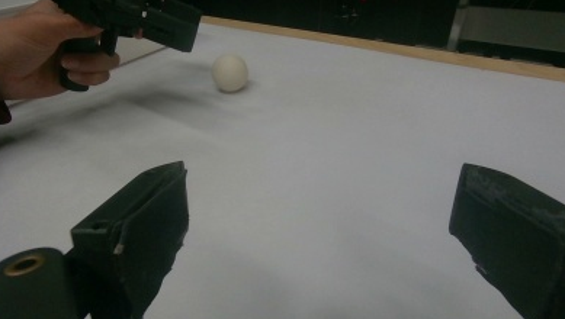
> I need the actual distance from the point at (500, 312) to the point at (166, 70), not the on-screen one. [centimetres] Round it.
About 42cm.
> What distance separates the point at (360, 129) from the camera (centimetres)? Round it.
Its depth is about 28cm.
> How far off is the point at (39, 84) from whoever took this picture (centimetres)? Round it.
Estimated at 30cm.
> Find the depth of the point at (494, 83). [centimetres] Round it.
33cm, roughly.
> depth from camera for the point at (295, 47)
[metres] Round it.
Its depth is about 0.46m.
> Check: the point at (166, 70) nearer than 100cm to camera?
yes
